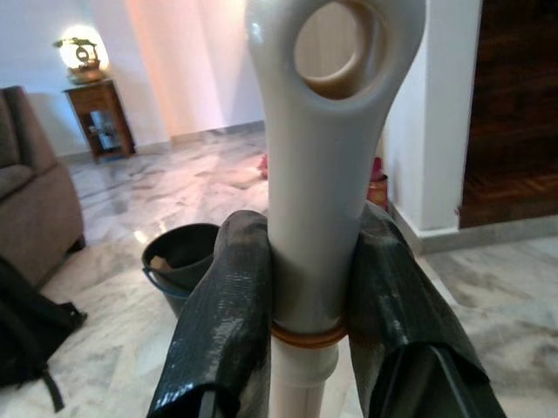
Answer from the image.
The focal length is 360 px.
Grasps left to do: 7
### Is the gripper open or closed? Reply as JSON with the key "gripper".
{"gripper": "closed"}

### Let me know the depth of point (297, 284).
7.9 centimetres.

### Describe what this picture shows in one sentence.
Two black gripper fingers hold a pale handle with a hole in its end, in a room with a marble-look floor, a sofa, a dark bucket and a lit lamp on a small wooden table.

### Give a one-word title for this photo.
Grasp

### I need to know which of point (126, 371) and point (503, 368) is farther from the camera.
Point (126, 371).

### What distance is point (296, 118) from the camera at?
6.1 centimetres.

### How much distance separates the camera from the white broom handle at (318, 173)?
6.5 centimetres.

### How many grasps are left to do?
7 grasps

